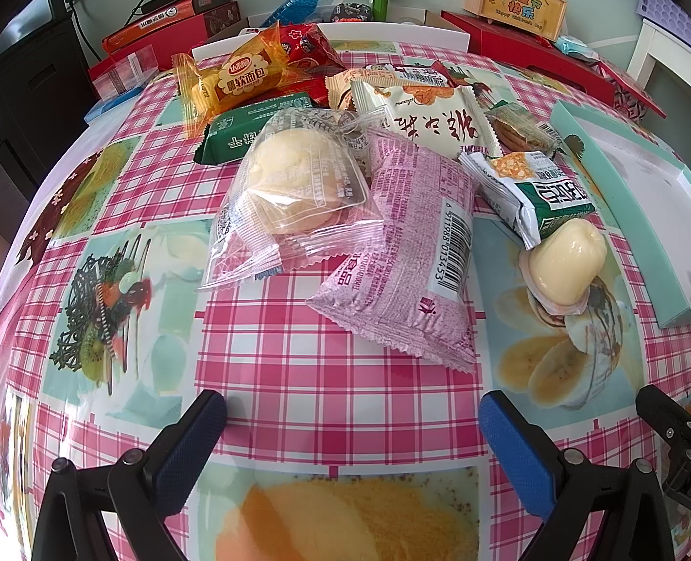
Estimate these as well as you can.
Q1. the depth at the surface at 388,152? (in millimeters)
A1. 125mm.

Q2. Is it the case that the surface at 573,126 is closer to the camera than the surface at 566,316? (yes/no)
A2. No.

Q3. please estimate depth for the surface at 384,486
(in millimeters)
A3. 90mm.

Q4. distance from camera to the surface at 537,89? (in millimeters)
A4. 257mm.

